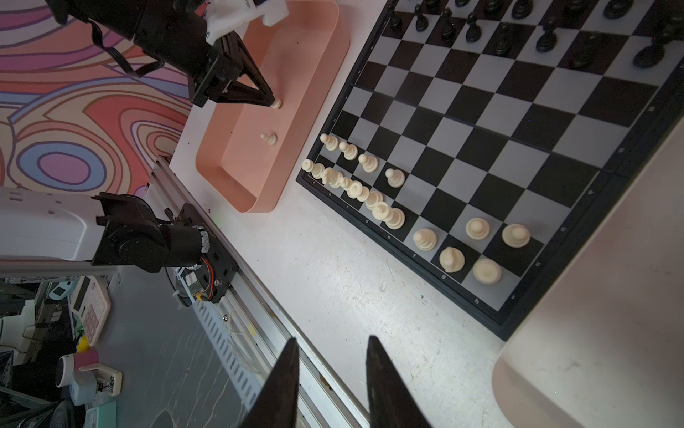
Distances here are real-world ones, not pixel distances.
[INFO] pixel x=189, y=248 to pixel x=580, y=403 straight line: 45cm
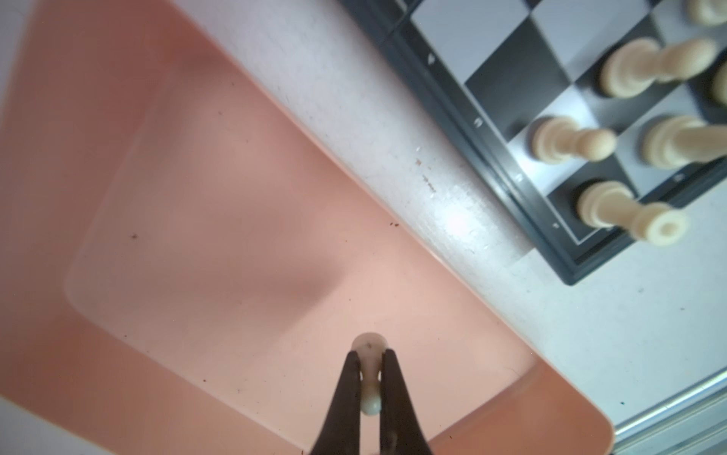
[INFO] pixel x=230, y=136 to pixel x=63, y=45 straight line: 5cm
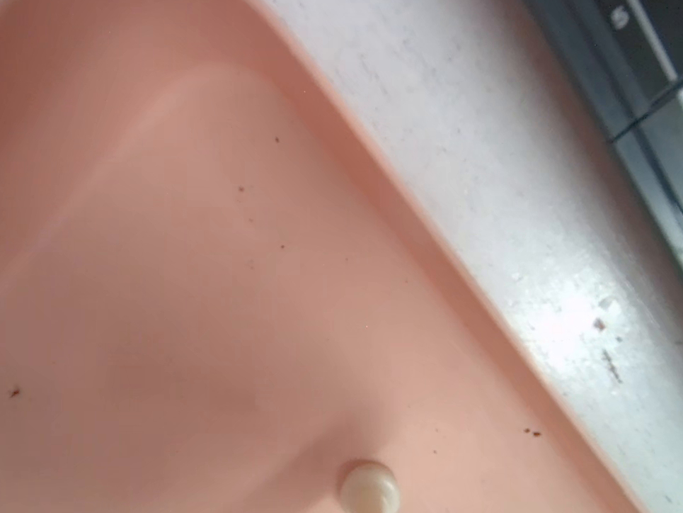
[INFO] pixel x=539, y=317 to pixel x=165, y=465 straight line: 10cm
